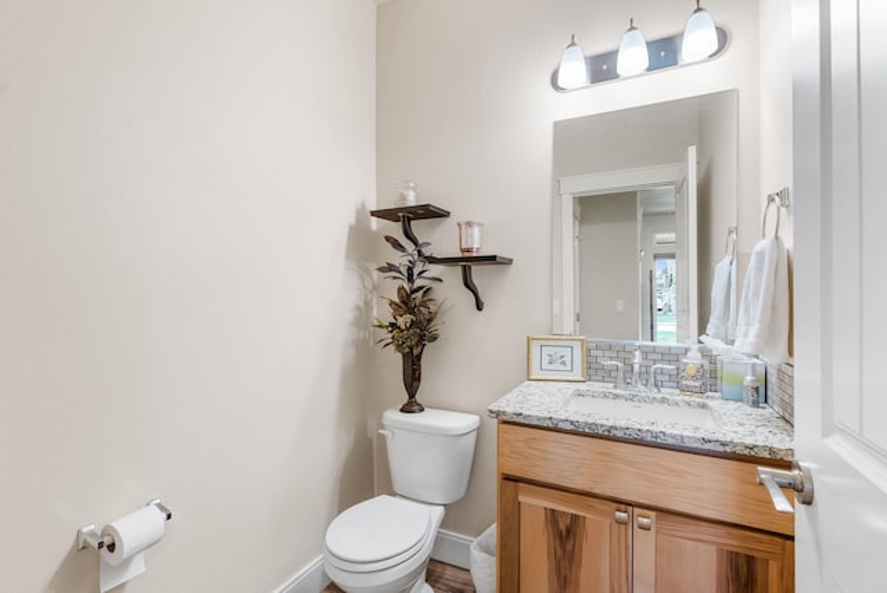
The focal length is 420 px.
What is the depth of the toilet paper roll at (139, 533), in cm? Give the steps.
Endpoints: (102, 549), (169, 516)
Real size ≈ 19.4 cm
Size in the image = √((169 − 102)² + (549 − 516)²) = 75 px
Distance = focal length × real size / size in the image = 420 × 19.4 / 75 = 108.6 cm
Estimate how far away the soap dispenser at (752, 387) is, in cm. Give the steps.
Endpoints: (751, 362), (751, 407)
Real size ≈ 15.2 cm
Size in the image = 407 − 362 = 45 px
Distance = focal length × real size / size in the image = 420 × 15.2 / 45 = 141.9 cm
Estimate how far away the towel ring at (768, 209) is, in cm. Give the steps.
Endpoints: (774, 193), (769, 236)
Real size ≈ 14.2 cm
Size in the image = √((774 − 769)² + (236 − 193)²) = 43 px
Distance = focal length × real size / size in the image = 420 × 14.2 / 43 = 138.7 cm
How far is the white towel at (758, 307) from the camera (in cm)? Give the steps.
Endpoints: (771, 236), (770, 363)
Real size ≈ 38.0 cm
Size in the image = √((771 − 770)² + (363 − 236)²) = 127 px
Distance = focal length × real size / size in the image = 420 × 38.0 / 127 = 125.7 cm
